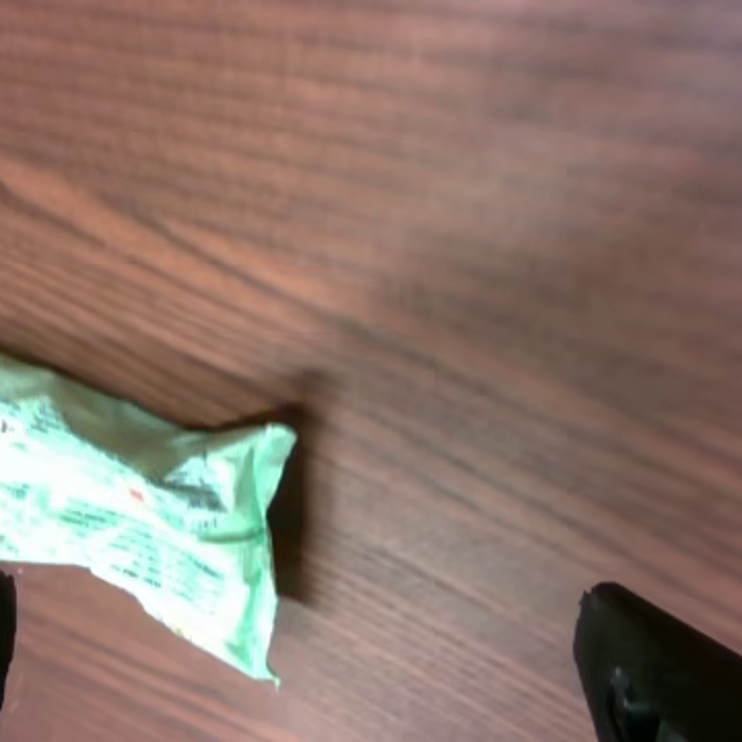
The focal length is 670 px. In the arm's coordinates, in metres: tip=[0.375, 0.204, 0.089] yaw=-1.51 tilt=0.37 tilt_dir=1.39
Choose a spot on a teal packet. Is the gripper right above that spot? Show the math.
Teal packet: pixel (126, 495)
Spot straight below the gripper: (427, 387)
Offset right in the picture ≈ -0.086 m
Offset up in the picture ≈ -0.040 m
Picture right, in the arm's axes = (cos(yaw), sin(yaw)) = (cos(-1.51), sin(-1.51)) = (0.061, -0.998)
Picture up, in the arm's axes = (-sin(yaw), cos(yaw)) = (0.998, 0.061)
Move = offset right × picture right + offset up × picture up = -0.086 × (0.061, -0.998) + (-0.040) × (0.998, 0.061) = (-0.045, 0.083) m
Target = tip + move = (0.375, 0.204) + (-0.045, 0.083) = (0.330, 0.287) m
Length of the move = √((-0.045)² + 0.083²) = 0.094 m
Lined up (within 0.02 m)? 0.094 ≥ 0.02, so no
